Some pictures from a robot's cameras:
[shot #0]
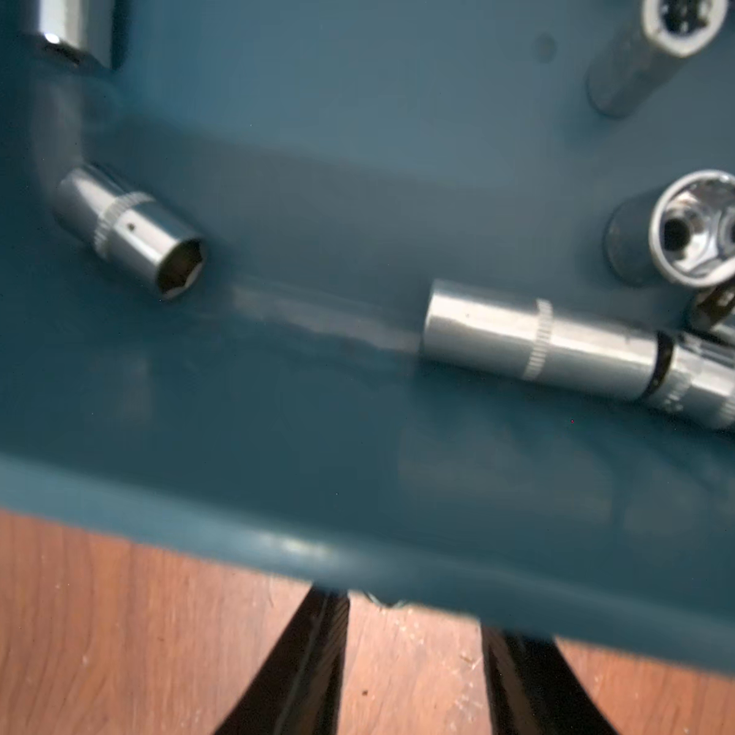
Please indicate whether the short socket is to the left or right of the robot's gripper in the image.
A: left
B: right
A
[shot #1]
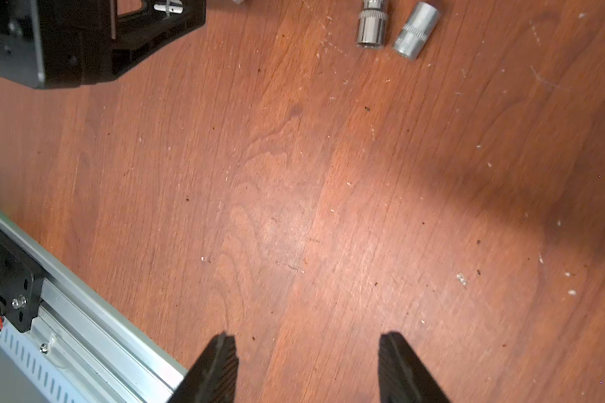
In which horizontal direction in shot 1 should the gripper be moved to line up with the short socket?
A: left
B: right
B
